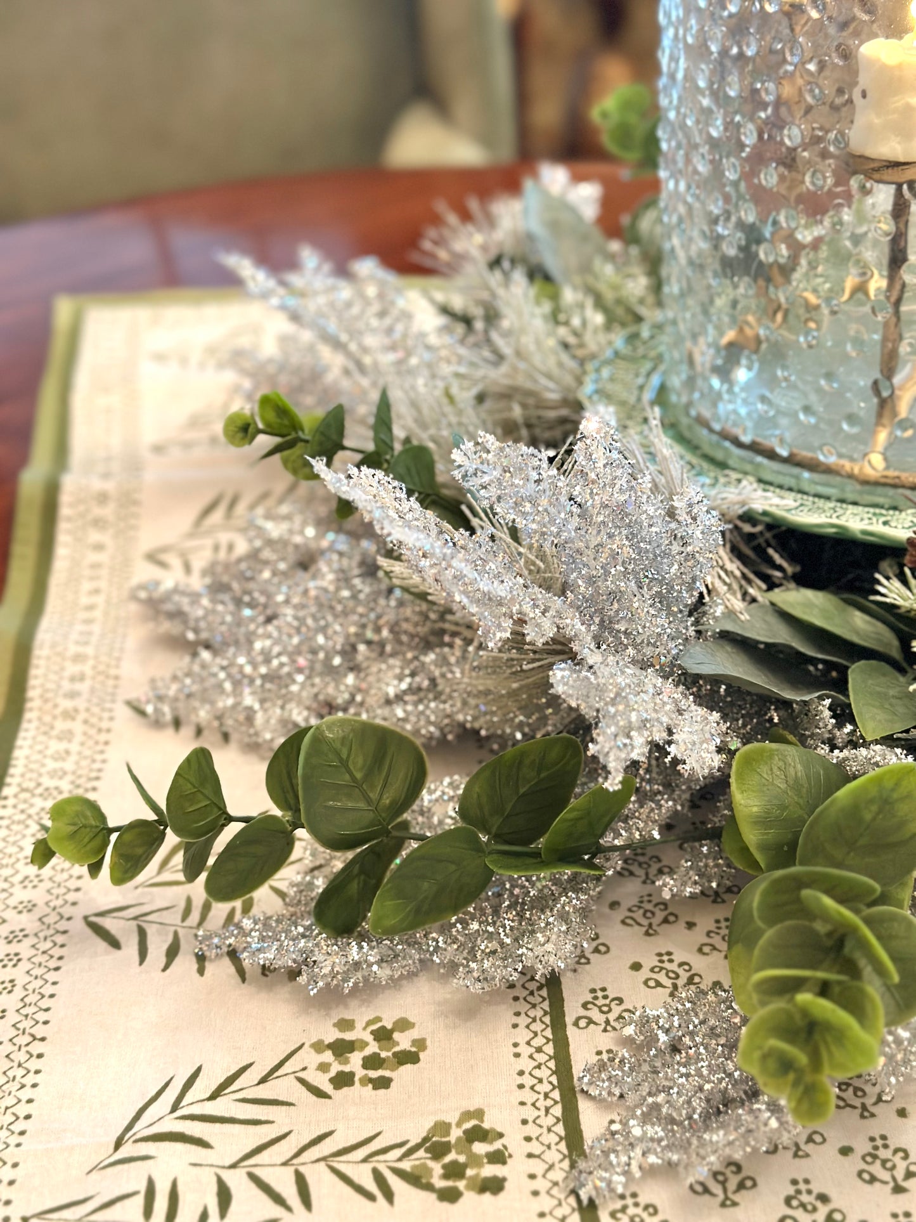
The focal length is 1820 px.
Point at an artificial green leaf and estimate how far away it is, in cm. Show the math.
Position in the image: (756, 671)
Edge pixels: (684, 652), (845, 695)
Apparent size = √((845 − 684)² + (695 − 652)²) = 167 px
Real size ≈ 5.4 cm
Distance = focal length × real size / apparent size = 1820 × 5.4 / 167 = 58.9 cm
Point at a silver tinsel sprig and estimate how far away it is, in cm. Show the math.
Position in the image: (572, 577)
Edge pixels: (316, 463), (722, 727)
Apparent size = √((722 − 316)² + (727 − 463)²) = 484 px
Real size ≈ 15.3 cm
Distance = focal length × real size / apparent size = 1820 × 15.3 / 484 = 57.5 cm
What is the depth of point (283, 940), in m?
0.57
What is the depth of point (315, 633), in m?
0.72
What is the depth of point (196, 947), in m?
0.59
